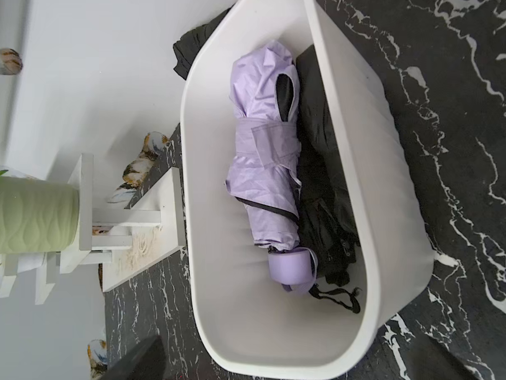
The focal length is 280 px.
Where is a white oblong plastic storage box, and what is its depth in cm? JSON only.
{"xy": [270, 332], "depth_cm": 21.9}
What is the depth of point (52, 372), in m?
0.746
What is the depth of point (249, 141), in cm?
23.6
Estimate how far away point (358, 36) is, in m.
0.305
